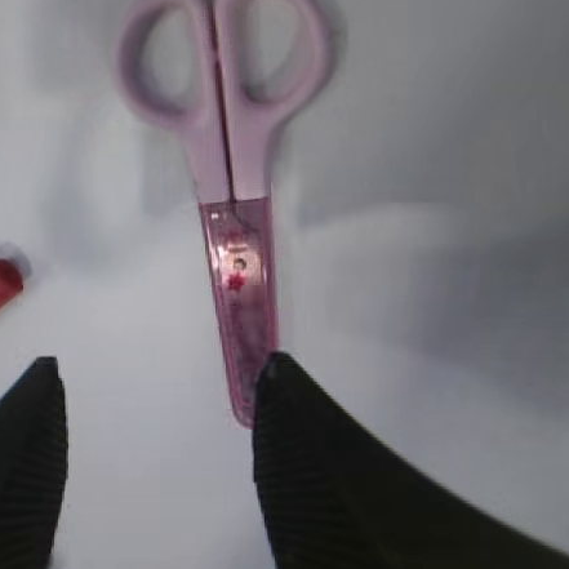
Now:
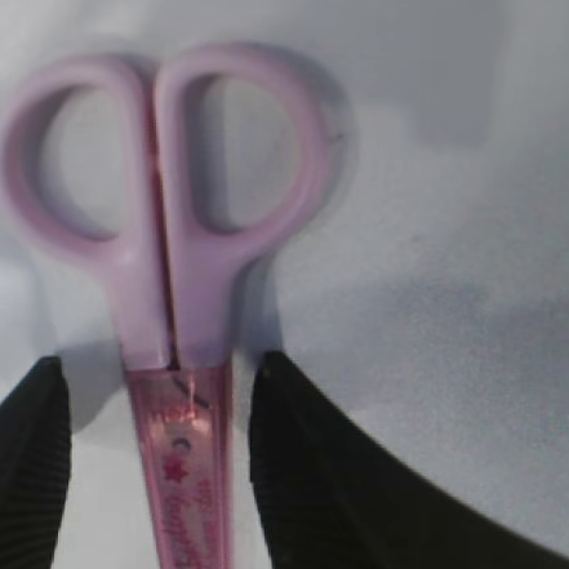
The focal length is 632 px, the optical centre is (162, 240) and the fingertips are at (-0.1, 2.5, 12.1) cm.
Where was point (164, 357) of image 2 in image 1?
[225, 193]
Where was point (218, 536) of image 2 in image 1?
[267, 330]
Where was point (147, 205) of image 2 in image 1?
[211, 85]
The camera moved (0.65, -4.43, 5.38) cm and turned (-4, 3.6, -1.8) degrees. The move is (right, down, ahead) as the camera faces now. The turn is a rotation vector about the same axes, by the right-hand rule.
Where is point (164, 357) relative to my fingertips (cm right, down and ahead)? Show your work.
Same point in image 1: (225, 193)
Lens distortion: small
Without the rotation = (225, 193) rotated by (4, -3.6, 1.8) degrees = (188, 150)
Disparity in y = 150 - 357 = -207 px
Pixels from centre = 150 - 240 = -90 px
Depth = (focal length · move down - pixels from centre · move ahead) / disparity = (632 · (-4.43) - (-90) · 5.38) / (-207) = (-2799.76 - (-484.2)) / (-207) = -2315.56 / (-207) = 11.2 cm
Right of the camera = (x - centre x) · depth / focal length = (164 - 162) · 11.2 / 632 = 0.0 cm
Down from the camera = (y - centre y) · depth / focal length = (357 - 240) · 11.2 / 632 = 2.1 cm
From the fingertips = (right, down, depth) - fingertips = (0.0, 2.1, 11.2) - (-0.1, 2.5, 12.1) = (0.1, -0.4, -0.9) cm
Between the fingers? yes
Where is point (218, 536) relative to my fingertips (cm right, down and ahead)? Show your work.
Same point in image 1: (267, 330)
Lens distortion: small
Without the rotation = (267, 330) rotated by (4, -3.6, 1.8) degrees = (224, 287)
Disparity in y = 287 - 536 = -249 px
Pixels from centre = 287 - 240 = 47 px
Depth = (focal length · move down - pixels from centre · move ahead) / disparity = (632 · (-4.43) - 47 · 5.38) / (-249) = (-2799.76 - 252.86) / (-249) = -3052.62 / (-249) = 12.3 cm
Right of the camera = (x - centre x) · depth / focal length = (218 - 162) · 12.3 / 632 = 1.1 cm
Down from the camera = (y - centre y) · depth / focal length = (536 - 240) · 12.3 / 632 = 5.8 cm
From the fingertips = (right, down, depth) - fingertips = (1.1, 5.8, 12.3) - (-0.1, 2.5, 12.1) = (1.2, 3.3, 0.2) cm
Between the fingers? no
